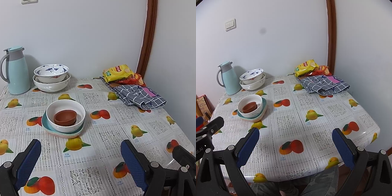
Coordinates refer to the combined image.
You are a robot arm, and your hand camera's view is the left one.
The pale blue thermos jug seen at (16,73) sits 470 millimetres from the camera.
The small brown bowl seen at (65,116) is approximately 72 millimetres in width.
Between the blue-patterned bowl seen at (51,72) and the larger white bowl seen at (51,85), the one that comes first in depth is the larger white bowl.
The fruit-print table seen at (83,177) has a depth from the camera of 271 millimetres.
